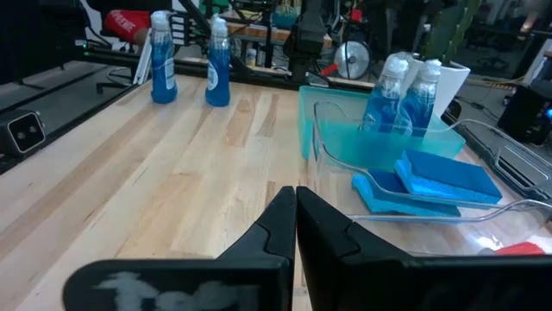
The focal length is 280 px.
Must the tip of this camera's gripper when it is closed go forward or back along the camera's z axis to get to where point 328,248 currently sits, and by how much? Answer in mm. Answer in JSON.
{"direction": "back", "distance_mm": 41}

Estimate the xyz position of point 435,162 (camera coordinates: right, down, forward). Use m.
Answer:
(0.209, 0.009, 0.363)

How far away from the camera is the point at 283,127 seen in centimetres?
54.5

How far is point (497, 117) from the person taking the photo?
319.1 cm

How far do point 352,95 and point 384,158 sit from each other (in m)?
0.210

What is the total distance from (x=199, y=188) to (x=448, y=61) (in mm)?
580

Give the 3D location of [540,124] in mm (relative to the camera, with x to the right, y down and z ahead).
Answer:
(2517, -297, 2627)

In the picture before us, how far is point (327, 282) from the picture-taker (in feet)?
0.231

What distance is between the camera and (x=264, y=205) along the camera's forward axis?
34.8cm

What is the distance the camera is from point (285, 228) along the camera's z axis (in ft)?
0.235

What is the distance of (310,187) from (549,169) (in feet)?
1.646

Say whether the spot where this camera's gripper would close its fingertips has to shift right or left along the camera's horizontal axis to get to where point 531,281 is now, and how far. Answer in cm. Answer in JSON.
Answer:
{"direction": "right", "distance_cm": 2.2}

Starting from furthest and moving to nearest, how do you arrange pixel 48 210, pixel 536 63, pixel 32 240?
pixel 536 63 → pixel 48 210 → pixel 32 240

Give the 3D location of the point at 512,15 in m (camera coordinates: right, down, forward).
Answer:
(2.900, -1.707, 3.381)

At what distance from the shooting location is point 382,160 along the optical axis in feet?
1.448

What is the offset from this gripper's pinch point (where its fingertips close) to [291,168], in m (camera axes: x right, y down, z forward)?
(0.015, 0.001, 0.316)

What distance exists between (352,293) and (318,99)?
555mm

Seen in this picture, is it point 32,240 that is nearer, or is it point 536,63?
point 32,240

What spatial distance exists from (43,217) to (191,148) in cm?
20.2

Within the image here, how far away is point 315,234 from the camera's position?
7.8cm

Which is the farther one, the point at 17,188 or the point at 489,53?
the point at 489,53

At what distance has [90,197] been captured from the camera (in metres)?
0.323

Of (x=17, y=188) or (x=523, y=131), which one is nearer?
(x=17, y=188)

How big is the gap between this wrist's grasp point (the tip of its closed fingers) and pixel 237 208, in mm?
239

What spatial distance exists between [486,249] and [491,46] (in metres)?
4.390

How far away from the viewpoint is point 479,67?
3.727 metres

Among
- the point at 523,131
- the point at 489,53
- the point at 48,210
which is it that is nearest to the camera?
the point at 48,210
